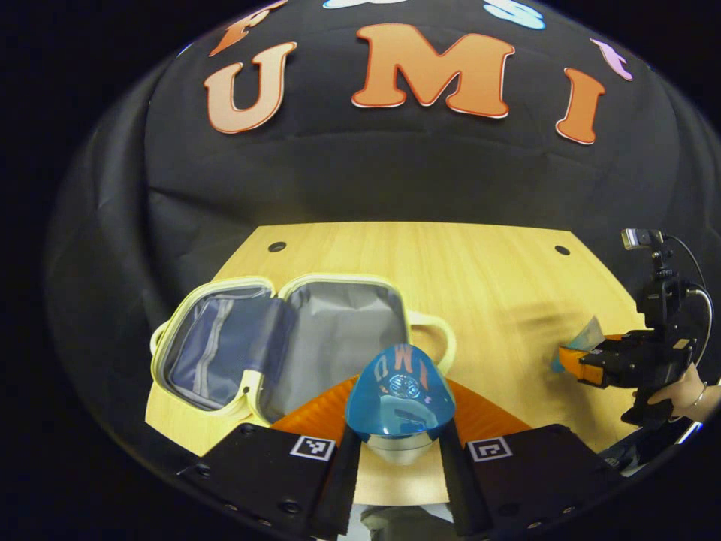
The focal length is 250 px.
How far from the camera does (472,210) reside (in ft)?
2.103

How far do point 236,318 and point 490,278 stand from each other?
1.857 ft

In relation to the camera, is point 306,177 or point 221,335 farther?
point 306,177

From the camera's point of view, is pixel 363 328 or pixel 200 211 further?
pixel 200 211

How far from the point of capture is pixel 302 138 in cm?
52.2

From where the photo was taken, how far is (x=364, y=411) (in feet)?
0.279

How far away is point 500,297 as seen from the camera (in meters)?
0.451

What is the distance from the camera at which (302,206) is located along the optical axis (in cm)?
70.5

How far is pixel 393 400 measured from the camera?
0.086m

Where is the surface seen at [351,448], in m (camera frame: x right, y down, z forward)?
(-0.007, 0.076, 0.067)

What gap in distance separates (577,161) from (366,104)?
2.046 ft

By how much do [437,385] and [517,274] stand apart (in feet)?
1.778

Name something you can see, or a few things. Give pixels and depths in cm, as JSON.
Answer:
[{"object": "blue bottle", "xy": [400, 394], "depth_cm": 8.8}, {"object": "tube", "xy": [587, 334], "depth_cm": 20.8}, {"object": "wooden worktop", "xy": [447, 263], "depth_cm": 56.8}]

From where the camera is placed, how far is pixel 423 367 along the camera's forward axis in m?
0.103

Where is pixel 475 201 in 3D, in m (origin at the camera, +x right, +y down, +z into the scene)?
(0.325, -0.231, 0.614)

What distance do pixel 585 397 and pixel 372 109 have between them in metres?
0.810

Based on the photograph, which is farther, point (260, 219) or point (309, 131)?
point (260, 219)

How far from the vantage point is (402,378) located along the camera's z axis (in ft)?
0.313
